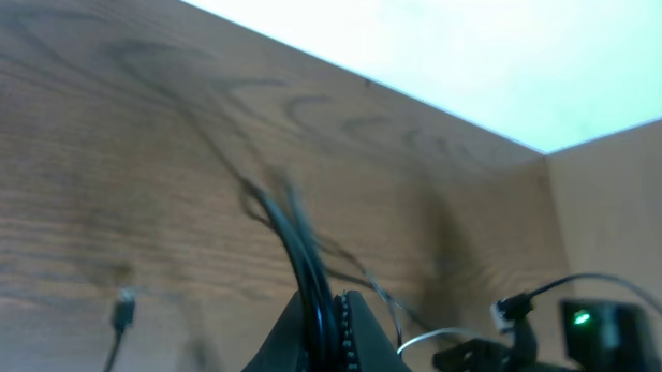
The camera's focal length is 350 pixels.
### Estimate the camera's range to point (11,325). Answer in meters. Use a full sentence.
The distance between the lens and point (11,325) is 0.262 m.

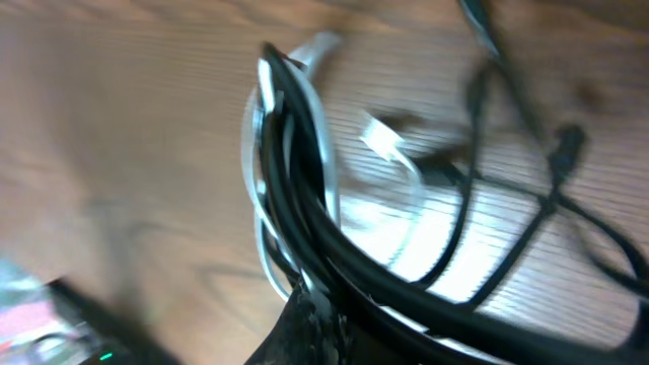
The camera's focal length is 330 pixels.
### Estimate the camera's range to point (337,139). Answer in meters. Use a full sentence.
The distance between the lens and point (337,139) is 0.196 m.

